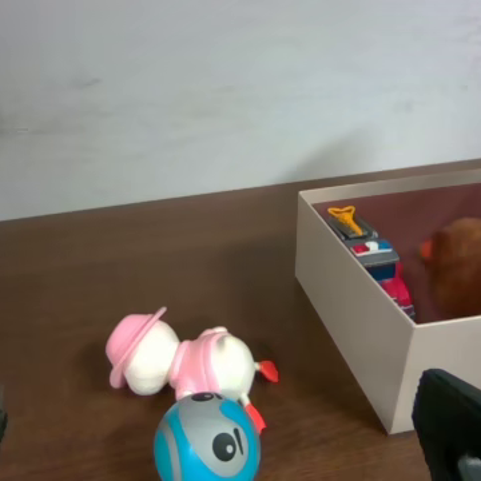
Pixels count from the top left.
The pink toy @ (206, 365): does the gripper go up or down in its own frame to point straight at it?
down
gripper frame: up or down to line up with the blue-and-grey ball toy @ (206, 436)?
down
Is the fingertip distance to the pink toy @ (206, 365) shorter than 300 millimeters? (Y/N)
Y
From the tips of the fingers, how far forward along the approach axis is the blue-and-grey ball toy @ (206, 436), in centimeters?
8.3 centimeters
